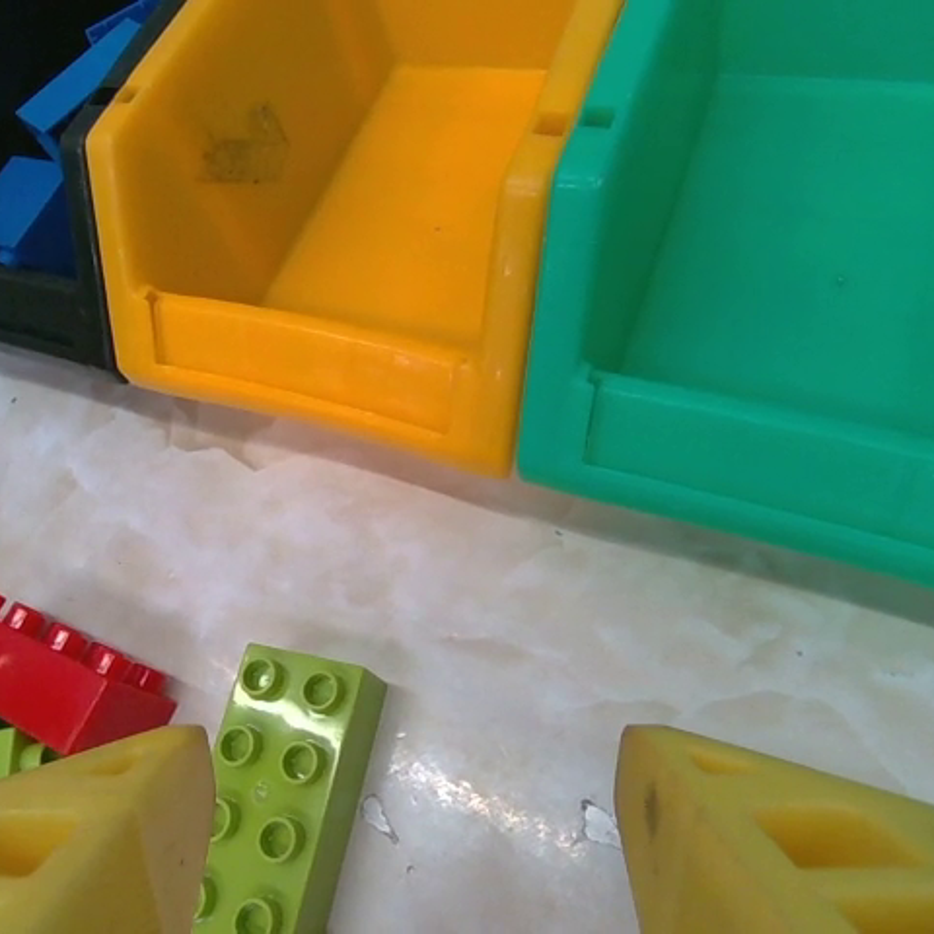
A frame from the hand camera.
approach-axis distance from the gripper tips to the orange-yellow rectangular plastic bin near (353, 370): 113 mm
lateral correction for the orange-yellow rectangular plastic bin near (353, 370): left
